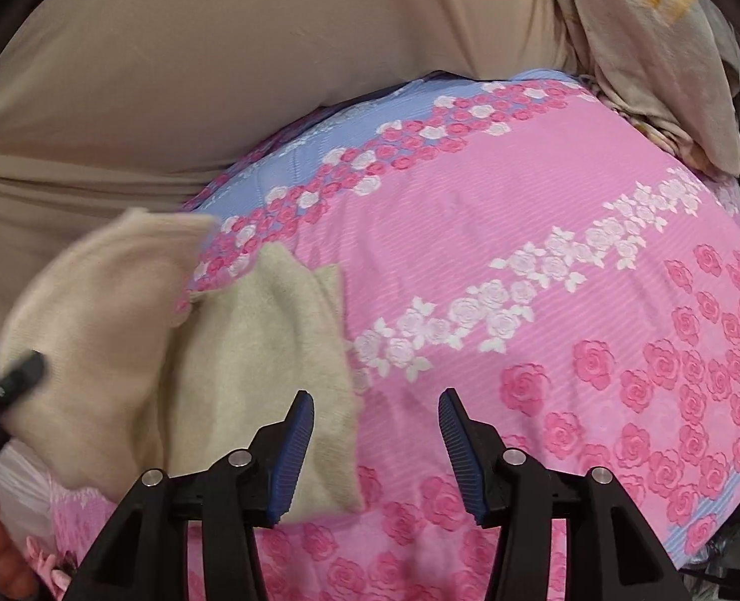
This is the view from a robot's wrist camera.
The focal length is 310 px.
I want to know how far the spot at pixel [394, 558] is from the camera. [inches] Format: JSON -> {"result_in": 6.0}
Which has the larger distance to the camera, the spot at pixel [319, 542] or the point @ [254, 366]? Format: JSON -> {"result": "point @ [254, 366]"}
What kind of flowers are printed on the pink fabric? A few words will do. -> Pink and white roses
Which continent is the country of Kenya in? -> Kenya is in Africa.
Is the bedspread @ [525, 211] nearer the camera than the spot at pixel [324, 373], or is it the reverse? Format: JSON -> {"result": "spot at pixel [324, 373]"}
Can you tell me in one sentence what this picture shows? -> A black two-fingered gripper is held over a pink floral cover on which a beige piece of fabric is lying, partly lifted at the left.
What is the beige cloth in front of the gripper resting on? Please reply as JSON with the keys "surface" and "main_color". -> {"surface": "floral fabric cover", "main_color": "pink"}
